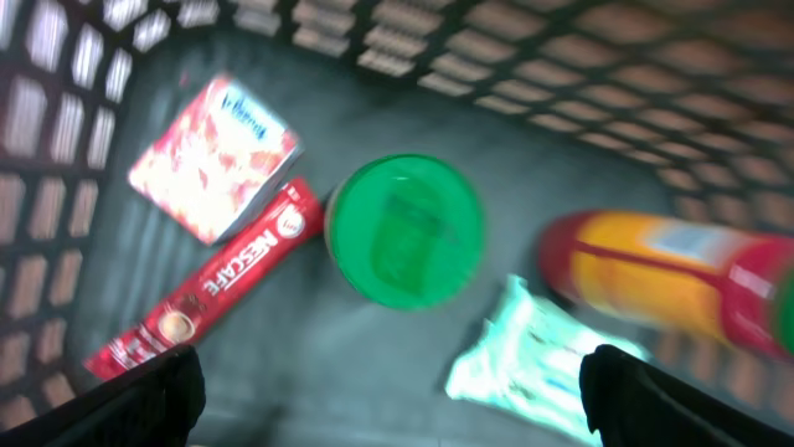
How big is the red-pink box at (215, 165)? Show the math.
True span ≈ 7.4 cm
Edges: (173, 217), (265, 106)
Span in the image = √((265 - 173)² + (217 - 106)²) = 144 px
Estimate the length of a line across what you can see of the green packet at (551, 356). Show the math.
True span ≈ 7.2 cm
Edges: (521, 415), (572, 317)
Span in the image = √((572 - 521)² + (415 - 317)²) = 110 px
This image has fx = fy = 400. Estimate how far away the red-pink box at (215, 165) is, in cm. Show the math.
Depth = focal length · true span / span in the image = 400 · 7.4 / 144 = 20.6 cm
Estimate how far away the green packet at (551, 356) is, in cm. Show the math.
Depth = focal length · true span / span in the image = 400 · 7.2 / 110 = 26.2 cm
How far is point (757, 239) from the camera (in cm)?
15.5
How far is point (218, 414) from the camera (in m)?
0.23
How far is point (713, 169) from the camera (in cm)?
23.6
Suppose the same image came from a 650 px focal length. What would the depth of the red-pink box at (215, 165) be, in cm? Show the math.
Depth = focal length · true span / span in the image = 650 · 7.4 / 144 = 33.4 cm
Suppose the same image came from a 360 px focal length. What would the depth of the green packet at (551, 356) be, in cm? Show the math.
Depth = focal length · true span / span in the image = 360 · 7.2 / 110 = 23.6 cm
